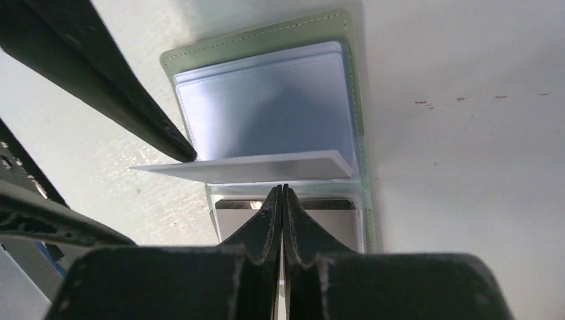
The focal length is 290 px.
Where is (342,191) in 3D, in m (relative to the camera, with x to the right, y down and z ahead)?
(0.031, 0.017, 0.159)

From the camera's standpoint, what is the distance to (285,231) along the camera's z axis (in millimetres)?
89

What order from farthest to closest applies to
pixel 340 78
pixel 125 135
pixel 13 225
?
pixel 125 135 > pixel 340 78 > pixel 13 225

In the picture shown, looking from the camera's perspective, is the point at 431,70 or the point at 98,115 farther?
the point at 98,115

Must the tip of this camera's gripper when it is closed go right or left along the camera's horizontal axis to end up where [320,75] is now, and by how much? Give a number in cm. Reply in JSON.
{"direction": "right", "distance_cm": 1.9}

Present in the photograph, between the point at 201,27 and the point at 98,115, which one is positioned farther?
the point at 98,115

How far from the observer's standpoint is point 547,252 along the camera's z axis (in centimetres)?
14.0

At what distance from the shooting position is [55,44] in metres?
0.073

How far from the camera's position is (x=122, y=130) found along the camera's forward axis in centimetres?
19.5

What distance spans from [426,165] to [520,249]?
0.065 metres

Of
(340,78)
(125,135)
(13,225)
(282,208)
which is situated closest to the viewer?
(13,225)

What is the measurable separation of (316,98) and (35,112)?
0.217 metres

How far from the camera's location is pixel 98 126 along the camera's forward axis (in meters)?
0.201

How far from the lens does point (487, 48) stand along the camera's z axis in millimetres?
117

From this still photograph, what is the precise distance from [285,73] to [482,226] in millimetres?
127

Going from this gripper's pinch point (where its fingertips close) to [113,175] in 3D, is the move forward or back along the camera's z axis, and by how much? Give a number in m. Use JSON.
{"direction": "forward", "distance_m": 0.066}

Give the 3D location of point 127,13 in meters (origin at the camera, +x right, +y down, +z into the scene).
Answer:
(-0.089, -0.083, 0.160)

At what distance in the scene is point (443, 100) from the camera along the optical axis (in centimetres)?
12.9

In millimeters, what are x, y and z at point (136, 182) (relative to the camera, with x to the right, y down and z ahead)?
(-110, 16, 211)

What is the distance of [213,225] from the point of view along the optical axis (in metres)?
0.201

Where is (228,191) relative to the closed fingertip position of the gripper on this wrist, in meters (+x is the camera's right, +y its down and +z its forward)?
(-0.034, 0.003, 0.030)

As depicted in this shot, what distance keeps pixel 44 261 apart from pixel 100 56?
0.312 m

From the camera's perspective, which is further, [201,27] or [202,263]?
[201,27]

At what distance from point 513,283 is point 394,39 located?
142 mm

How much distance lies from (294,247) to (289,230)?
0.014m

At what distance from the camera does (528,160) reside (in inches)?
5.02

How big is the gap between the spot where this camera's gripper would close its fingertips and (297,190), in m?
0.012
